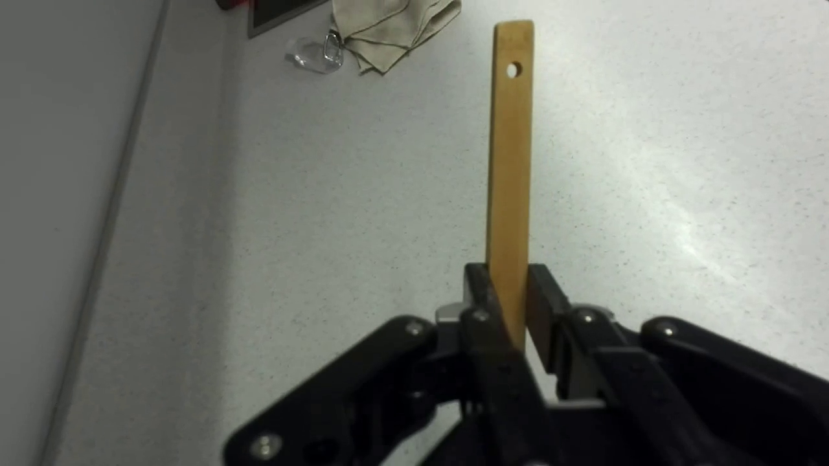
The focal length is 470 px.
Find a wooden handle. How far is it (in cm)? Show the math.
Position in the image: (510, 118)
Edges: (488, 184), (529, 185)
Size in the image = √((529 − 488)² + (185 − 184)²) = 41 px
Real size ≈ 1.3 cm
Distance = focal length × real size / size in the image = 470 × 1.3 / 41 = 14.9 cm
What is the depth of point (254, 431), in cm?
8.7
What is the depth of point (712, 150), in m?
0.364
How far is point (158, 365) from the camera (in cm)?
39.5
